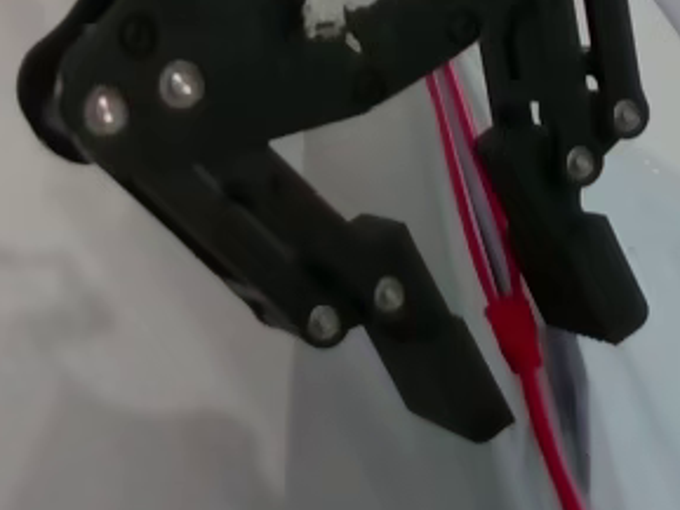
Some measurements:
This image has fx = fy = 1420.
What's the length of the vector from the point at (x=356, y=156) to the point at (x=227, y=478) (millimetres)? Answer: About 109mm.
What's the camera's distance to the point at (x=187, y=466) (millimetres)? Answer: About 301mm.
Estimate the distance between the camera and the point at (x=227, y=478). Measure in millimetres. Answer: About 304mm.
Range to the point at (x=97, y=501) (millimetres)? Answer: About 287mm.
